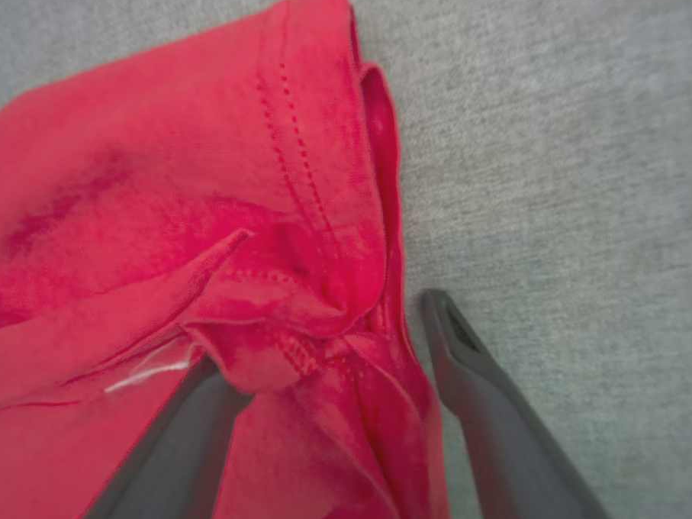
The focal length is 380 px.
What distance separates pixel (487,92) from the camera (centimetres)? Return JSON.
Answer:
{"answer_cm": 8.2}
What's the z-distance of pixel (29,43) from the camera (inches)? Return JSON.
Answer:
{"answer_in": 4.0}
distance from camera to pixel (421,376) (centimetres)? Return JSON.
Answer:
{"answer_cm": 9.4}
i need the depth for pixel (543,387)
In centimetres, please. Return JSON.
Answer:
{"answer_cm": 9.0}
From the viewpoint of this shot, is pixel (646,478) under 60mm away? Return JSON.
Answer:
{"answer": false}
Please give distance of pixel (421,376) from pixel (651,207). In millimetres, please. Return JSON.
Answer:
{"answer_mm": 62}
